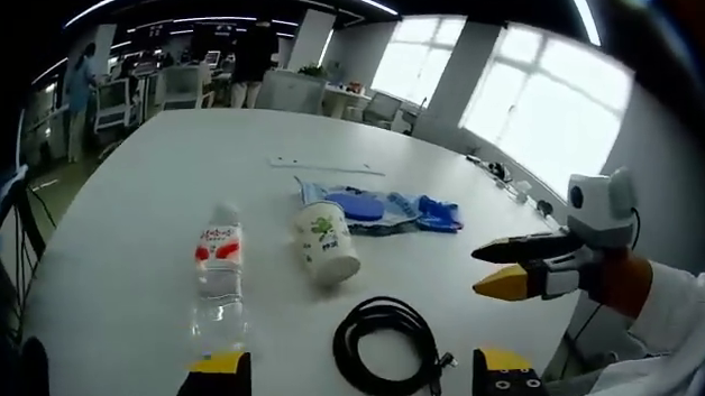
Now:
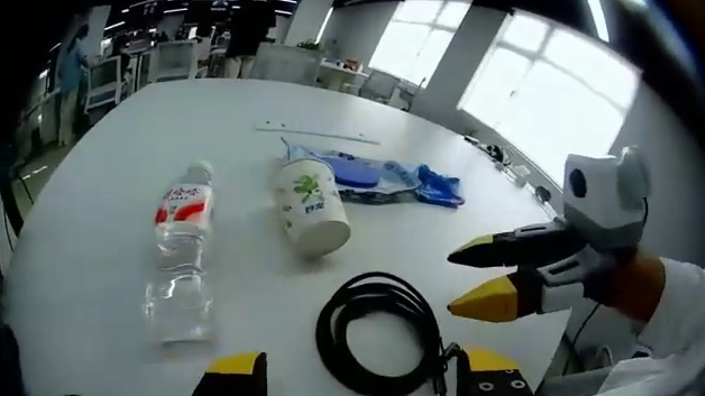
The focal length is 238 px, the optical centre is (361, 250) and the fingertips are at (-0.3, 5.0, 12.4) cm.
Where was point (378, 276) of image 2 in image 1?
[384, 300]
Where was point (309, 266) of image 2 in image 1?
[326, 293]
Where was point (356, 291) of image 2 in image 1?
[366, 312]
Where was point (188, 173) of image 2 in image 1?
[216, 213]
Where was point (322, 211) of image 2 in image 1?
[336, 248]
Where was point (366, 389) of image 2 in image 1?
[375, 392]
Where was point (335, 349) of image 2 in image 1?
[349, 359]
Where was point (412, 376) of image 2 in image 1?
[413, 380]
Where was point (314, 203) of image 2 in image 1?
[330, 242]
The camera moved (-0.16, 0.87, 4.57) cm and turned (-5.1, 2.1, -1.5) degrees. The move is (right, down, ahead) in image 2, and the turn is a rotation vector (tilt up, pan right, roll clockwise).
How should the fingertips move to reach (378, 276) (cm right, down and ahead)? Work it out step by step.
In image 1: (384, 300)
Lens distortion: small
Corrected for the turn = (384, 300) rotated by (5.1, -2.1, 1.5) degrees = (374, 279)
Parallax in x = 374 - 378 = -4 px, too small to triangulate
Depth by eye ≈ 21.9 cm
Right of the camera = (x - centre x) × depth / focal length = (378 - 361) × 21.9 / 238 = 1.6 cm
Down from the camera = (y - centre y) × depth / focal length = (276 - 250) × 21.9 / 238 = 2.4 cm
From the fingertips = (right, down, depth) - fingertips = (1.6, 2.4, 21.9) - (-0.3, 5.0, 12.4) = (1.9, -2.6, 9.5) cm
Is that point where the fingertips would close? no
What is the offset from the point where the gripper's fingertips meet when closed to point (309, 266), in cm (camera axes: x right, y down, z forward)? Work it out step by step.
In image 1: (326, 293)
Lens distortion: small
Corrected for the turn = (326, 293) rotated by (5.1, -2.1, 1.5) degrees = (317, 271)
Parallax in x = 317 - 309 = 8 px, too small to triangulate
Depth by eye ≈ 21.6 cm
Right of the camera ≈ -4.9 cm
Down from the camera ≈ 1.5 cm
From the fingertips = (right, down, depth) - fingertips = (-4.9, 1.5, 21.6) - (-0.3, 5.0, 12.4) = (-4.6, -3.5, 9.2) cm
Is that point where the fingertips would close? no
